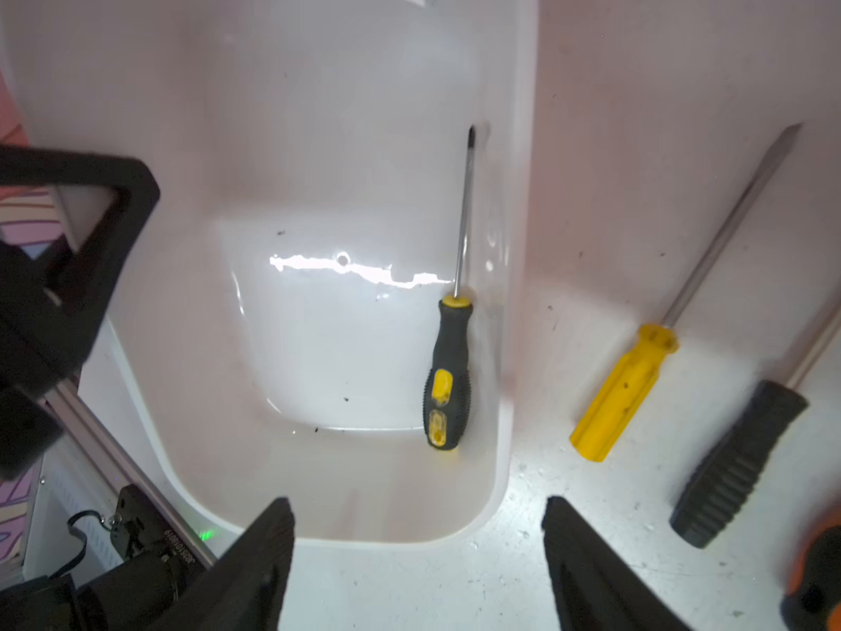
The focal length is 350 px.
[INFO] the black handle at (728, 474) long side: 72 millimeters
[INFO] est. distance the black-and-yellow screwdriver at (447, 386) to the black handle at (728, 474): 124 millimeters
